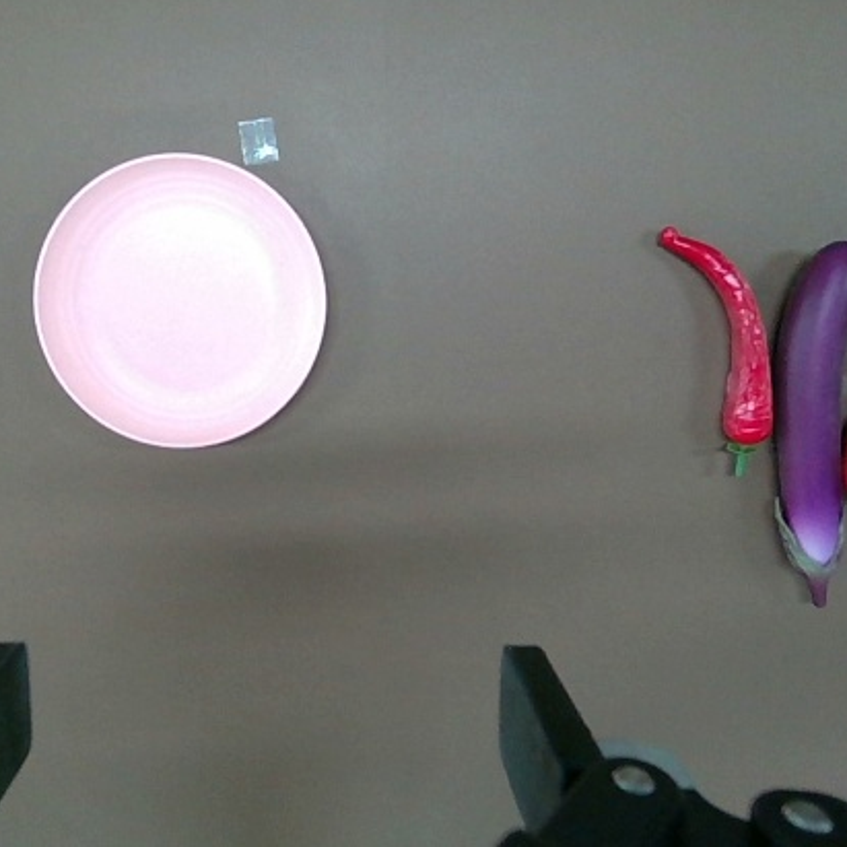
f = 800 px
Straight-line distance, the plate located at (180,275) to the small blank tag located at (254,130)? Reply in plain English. In the real scene, the plate located at (180,275) and the small blank tag located at (254,130) are separated by 11.1 centimeters, point to point.
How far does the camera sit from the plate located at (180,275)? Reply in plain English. The camera sees the plate located at (180,275) at a depth of 55.2 centimeters.
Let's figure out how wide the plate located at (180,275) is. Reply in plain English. The width of the plate located at (180,275) is 19.6 centimeters.
